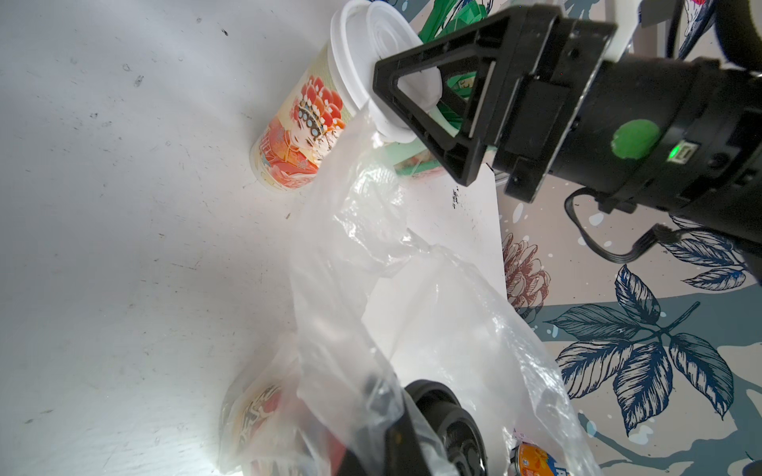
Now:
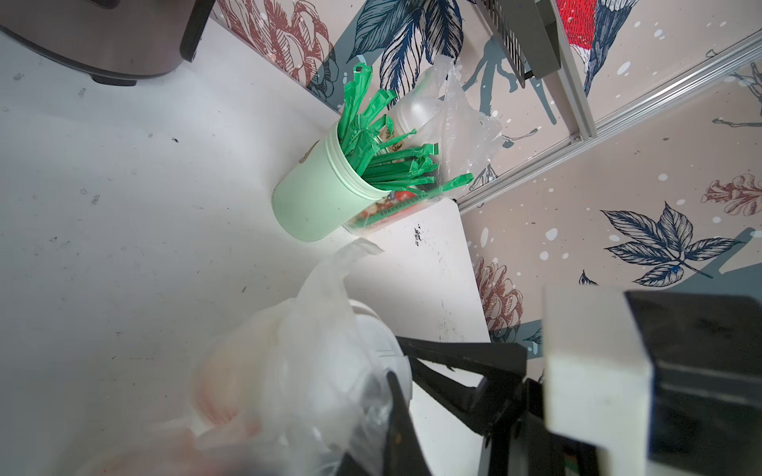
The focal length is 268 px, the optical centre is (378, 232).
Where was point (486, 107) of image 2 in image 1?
hidden
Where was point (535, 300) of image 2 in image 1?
[564, 284]
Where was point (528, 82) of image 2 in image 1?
hidden
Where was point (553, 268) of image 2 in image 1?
[590, 255]
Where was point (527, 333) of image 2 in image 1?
[549, 316]
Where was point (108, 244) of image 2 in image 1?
[152, 135]
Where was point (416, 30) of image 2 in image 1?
out of view
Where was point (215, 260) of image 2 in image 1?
[261, 178]
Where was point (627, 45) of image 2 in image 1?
out of view
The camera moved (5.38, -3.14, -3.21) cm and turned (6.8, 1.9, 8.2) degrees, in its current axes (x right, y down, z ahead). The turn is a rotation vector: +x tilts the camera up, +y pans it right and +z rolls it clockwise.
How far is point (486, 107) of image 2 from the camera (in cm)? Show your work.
Same point in image 1: hidden, so can't triangulate
Depth ≈ 70.0 cm
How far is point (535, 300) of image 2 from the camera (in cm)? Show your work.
Same point in image 1: (564, 284)
Lens distortion: small
Corrected for the turn = (564, 284) rotated by (-6.8, -1.9, -8.2) degrees = (563, 289)
Shift in x = 563 - 535 = 28 px
Pixels from centre = 563 - 378 = 185 px
Depth = (focal length * move right - pixels from centre * move ahead) / shift = (268 * 5.38 - 185 * (-3.21)) / 28 = (1441.84 - (-593.85)) / 28 = 2035.69 / 28 = 72.7 cm
